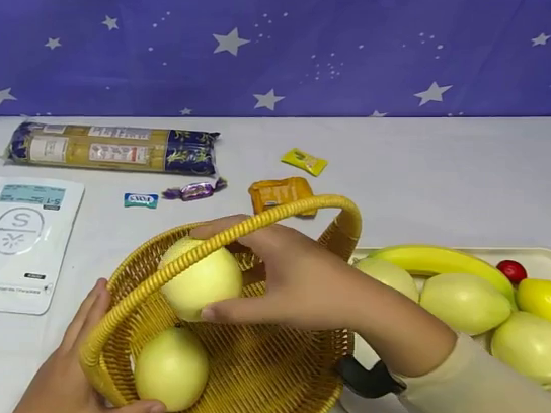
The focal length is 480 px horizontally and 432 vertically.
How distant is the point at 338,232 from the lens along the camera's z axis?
0.42m

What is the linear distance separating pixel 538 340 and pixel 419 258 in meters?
0.14

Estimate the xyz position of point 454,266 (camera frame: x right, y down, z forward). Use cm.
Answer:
(20.0, 7.6, 56.7)

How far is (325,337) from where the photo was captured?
535 millimetres

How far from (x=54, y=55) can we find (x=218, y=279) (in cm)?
43.6

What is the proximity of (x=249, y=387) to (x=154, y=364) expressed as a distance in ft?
0.37

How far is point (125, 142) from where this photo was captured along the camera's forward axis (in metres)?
0.64

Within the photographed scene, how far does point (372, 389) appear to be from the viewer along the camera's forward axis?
16.07 inches

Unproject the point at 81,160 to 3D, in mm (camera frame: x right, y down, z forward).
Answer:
(-268, -71, 628)

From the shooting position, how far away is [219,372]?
496 millimetres

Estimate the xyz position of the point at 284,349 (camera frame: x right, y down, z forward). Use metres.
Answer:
(0.008, 0.174, 0.522)

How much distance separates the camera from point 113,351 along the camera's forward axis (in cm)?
46.2

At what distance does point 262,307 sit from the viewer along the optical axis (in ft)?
1.15

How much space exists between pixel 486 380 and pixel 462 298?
0.642 feet

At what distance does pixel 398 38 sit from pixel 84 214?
0.48 meters

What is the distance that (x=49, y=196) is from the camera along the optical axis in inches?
23.59

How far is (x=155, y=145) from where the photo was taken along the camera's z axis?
648mm
